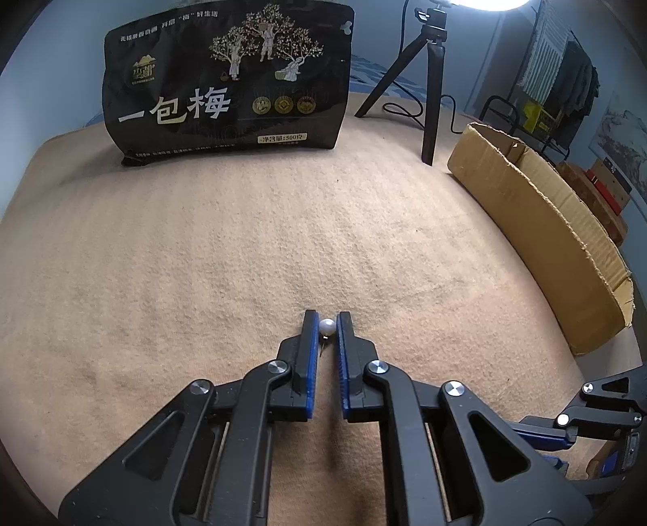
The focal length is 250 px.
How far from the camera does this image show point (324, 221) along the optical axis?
16.7 centimetres

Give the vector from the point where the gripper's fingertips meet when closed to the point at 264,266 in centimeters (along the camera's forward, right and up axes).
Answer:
(0.7, -3.4, 2.9)

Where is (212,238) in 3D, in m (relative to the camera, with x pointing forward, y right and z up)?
(0.144, -0.070, 0.011)

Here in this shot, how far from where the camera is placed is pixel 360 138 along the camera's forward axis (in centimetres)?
26.0

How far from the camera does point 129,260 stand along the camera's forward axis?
0.402ft

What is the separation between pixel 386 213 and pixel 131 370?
19.4 centimetres

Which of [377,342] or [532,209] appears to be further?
[532,209]

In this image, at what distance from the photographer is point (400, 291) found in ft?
0.462

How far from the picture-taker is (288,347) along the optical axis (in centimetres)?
9.3

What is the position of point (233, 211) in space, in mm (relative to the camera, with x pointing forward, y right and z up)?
(160, -63, 30)

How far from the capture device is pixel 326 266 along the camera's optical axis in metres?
0.144

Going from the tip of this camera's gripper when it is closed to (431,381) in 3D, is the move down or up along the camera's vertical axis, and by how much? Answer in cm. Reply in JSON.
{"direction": "down", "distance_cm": 2.9}

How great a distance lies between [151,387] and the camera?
0.279ft

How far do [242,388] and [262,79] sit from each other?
220 millimetres

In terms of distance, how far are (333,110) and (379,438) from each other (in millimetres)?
243

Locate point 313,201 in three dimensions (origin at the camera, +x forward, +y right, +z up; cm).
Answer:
(17.8, -0.9, 4.0)

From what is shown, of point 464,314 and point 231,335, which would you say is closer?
point 231,335

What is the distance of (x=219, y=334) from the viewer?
11.0cm

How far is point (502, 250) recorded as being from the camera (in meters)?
0.181

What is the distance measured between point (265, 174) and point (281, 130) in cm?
5.0

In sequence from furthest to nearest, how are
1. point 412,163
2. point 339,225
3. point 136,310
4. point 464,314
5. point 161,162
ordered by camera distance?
point 412,163
point 161,162
point 339,225
point 464,314
point 136,310

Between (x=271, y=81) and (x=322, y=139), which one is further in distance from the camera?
(x=322, y=139)

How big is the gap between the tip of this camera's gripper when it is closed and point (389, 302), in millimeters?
38

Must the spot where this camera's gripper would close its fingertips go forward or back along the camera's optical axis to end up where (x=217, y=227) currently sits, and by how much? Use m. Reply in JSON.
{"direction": "forward", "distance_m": 0.019}

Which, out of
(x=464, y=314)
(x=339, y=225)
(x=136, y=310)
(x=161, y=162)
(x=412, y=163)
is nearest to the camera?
(x=136, y=310)

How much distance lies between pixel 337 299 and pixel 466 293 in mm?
89

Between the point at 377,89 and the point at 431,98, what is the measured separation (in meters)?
0.087
